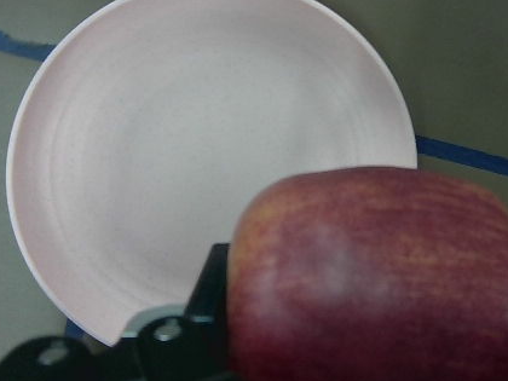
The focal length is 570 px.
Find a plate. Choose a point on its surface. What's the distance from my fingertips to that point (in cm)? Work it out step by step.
Where the fingertips would meet: at (368, 269), depth ≈ 15.9 cm
Plate: at (206, 88), depth ≈ 29.0 cm
Forward = object depth - fingertip depth = 29.0 - 15.9 = 13.1 cm
Right of the fingertips ≈ -7.4 cm
Down from the fingertips ≈ -6.1 cm
Distance = √(forward² + right² + down²) = √(13.1² + (-7.4)² + (-6.1)²) = 16.2 cm
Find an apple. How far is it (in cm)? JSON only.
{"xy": [381, 309], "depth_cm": 11.1}
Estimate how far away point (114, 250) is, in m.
0.292
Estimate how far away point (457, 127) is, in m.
0.323
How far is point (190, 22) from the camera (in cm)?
27.4
